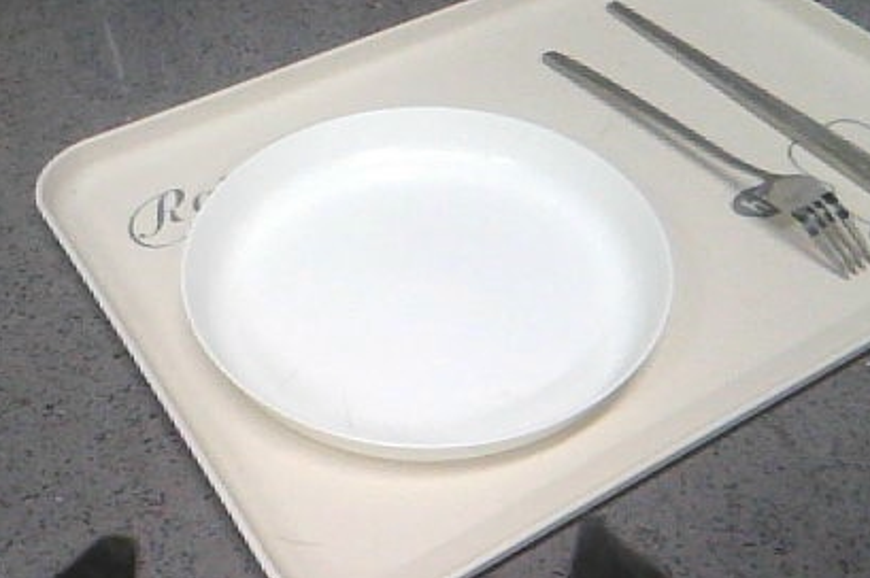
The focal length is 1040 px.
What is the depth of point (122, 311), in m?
0.399
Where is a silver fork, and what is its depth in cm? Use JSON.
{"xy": [798, 196], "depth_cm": 42.6}
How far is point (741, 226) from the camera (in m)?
0.420
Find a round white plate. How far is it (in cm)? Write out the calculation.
Location: (430, 283)
Opposite edges: (183, 283), (671, 283)
Apparent size = 671 - 183 = 488 px
Actual size ≈ 18.0 cm
Depth = focal length × actual size / apparent size = 1040 × 18.0 / 488 = 38.4 cm
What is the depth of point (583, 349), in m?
0.379
